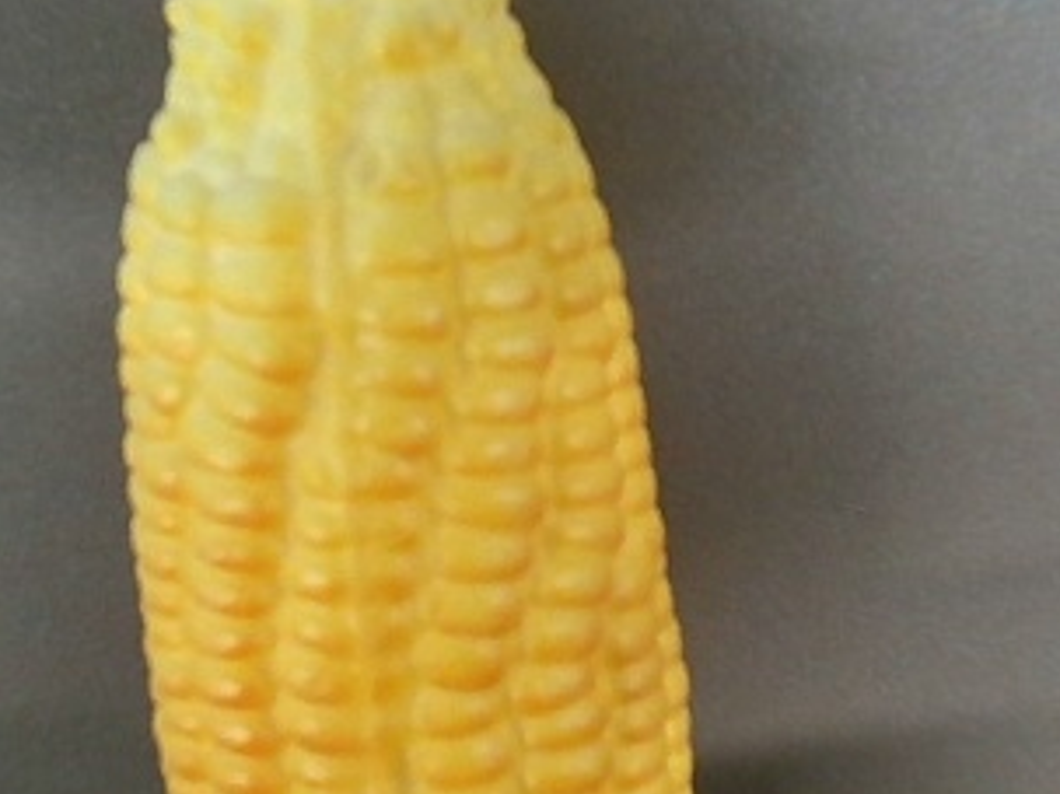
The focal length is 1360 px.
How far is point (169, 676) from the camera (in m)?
0.108
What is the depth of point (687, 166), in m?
0.131
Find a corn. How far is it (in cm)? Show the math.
Pixel: (411, 641)
Edges: (130, 486), (644, 426)
Apparent size = sqrt((644 - 130)**2 + (486 - 426)**2) = 517 px
Physical size ~ 4.1 cm
Depth = focal length * physical size / apparent size = 1360 * 4.1 / 517 = 10.8 cm
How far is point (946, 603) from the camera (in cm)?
14.6
